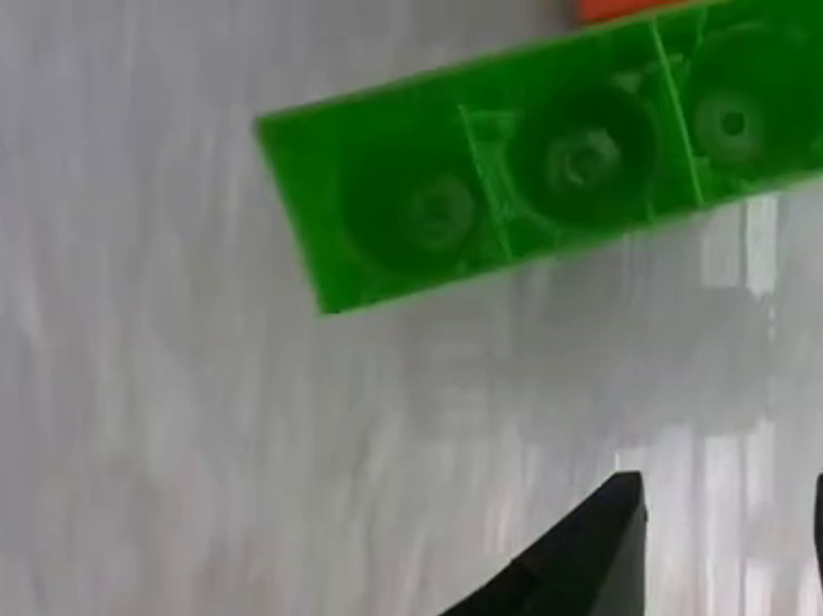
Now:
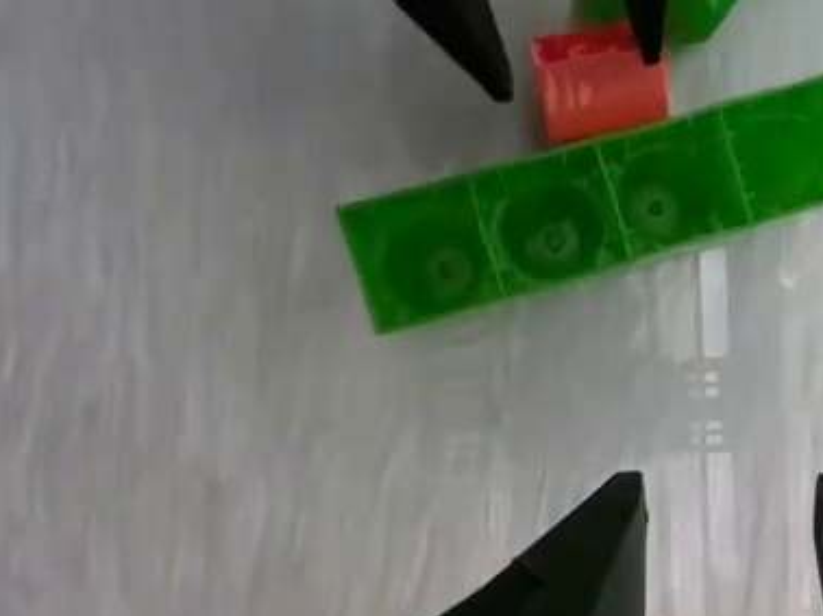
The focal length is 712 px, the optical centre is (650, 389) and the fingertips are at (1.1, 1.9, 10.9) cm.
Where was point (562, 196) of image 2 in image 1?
[600, 99]
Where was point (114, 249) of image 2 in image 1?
out of view
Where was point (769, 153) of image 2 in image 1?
out of view
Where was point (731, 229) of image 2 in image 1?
out of view
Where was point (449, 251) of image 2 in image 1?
[441, 179]
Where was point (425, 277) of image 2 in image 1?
[406, 219]
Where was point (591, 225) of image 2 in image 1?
[639, 144]
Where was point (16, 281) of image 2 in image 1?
out of view
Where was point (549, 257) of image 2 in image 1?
[578, 185]
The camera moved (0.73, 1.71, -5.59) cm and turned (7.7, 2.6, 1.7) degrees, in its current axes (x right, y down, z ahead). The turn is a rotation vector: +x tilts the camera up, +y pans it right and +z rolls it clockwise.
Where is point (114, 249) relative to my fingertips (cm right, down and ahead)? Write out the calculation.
In image 1: out of view, so can't triangulate
Estimated depth ≈ 19.6 cm
Right of the camera ≈ -15.0 cm
Down from the camera ≈ -3.9 cm
Offset = (right, down, depth) − fingertips = (-15.0, -3.9, 19.6) − (1.1, 1.9, 10.9) = (-16.1, -5.8, 8.7) cm
Between the fingers? no
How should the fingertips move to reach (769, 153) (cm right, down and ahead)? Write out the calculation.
In image 1: out of view, so can't triangulate
Estimated depth ≈ 17.8 cm
Right of the camera = (x − centre x) × depth / focal length = (769 − 650) × 17.8 / 712 = 3.0 cm
Down from the camera = (y − centre y) × depth / focal length = (153 − 389) × 17.8 / 712 = -5.9 cm
Offset = (right, down, depth) − fingertips = (3.0, -5.9, 17.8) − (1.1, 1.9, 10.9) = (1.9, -7.8, 6.9) cm
Between the fingers? no
